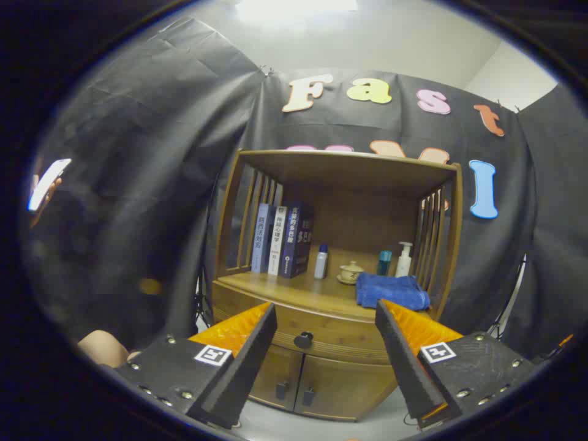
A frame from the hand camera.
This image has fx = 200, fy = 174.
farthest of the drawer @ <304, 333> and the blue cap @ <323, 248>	The blue cap.
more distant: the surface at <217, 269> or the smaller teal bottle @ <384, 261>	The smaller teal bottle @ <384, 261>.
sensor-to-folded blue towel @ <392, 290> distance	40 centimeters.
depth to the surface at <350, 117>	78 centimeters.
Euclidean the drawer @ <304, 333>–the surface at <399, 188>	54 centimeters.
